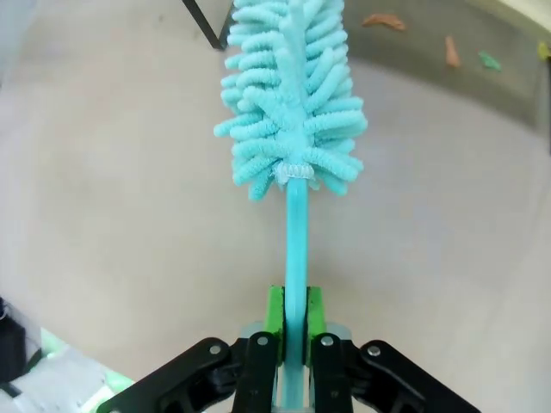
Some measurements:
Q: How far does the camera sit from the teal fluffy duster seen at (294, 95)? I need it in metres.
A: About 0.119 m.
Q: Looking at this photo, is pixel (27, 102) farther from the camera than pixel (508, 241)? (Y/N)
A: Y.
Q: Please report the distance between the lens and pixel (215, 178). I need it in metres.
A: About 0.298 m.
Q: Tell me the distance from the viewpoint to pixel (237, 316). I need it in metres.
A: About 0.297 m.
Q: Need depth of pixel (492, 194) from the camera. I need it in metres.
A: About 0.261 m.
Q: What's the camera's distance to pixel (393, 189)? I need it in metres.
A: About 0.275 m.
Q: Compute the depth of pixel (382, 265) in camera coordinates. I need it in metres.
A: About 0.278 m.
